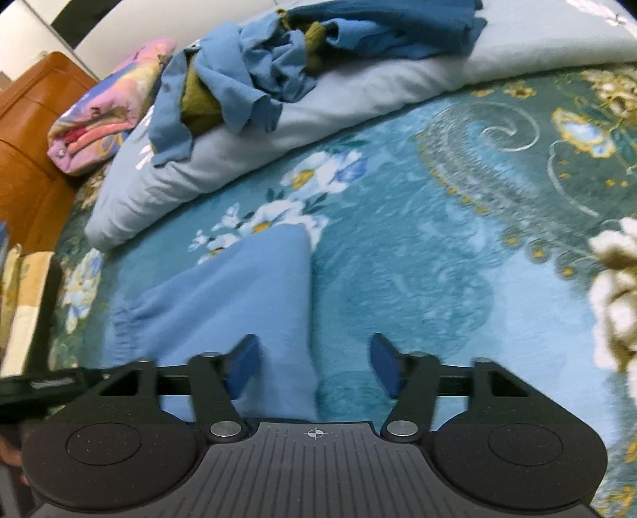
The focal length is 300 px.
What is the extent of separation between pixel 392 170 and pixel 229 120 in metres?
0.190

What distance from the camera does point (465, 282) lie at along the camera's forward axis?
0.207 m

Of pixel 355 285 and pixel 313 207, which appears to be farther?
pixel 313 207

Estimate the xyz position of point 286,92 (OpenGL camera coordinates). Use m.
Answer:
(-0.037, 0.226, -0.320)

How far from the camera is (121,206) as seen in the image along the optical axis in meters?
0.395

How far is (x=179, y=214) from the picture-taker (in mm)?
416

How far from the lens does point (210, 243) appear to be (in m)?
0.359

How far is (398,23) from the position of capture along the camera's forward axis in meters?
0.246

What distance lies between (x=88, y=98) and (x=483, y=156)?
3.887ft

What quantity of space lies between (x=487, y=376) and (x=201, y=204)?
41.5cm

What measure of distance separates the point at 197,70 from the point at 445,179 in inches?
12.29

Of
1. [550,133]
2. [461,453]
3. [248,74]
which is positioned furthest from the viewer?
[248,74]

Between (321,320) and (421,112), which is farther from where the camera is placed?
(421,112)

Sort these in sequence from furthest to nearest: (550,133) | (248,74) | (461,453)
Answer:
(248,74) → (550,133) → (461,453)

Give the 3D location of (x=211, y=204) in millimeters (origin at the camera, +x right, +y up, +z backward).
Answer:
(-146, 98, -391)

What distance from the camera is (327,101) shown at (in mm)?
313

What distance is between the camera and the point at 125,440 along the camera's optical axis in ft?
0.149

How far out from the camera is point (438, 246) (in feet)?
0.751

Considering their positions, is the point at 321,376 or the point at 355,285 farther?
the point at 355,285

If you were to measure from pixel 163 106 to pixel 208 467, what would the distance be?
0.449 m

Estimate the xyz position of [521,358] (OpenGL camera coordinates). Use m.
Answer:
(0.143, -0.059, -0.165)

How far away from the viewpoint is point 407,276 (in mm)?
230

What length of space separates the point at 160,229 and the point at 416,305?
0.396m
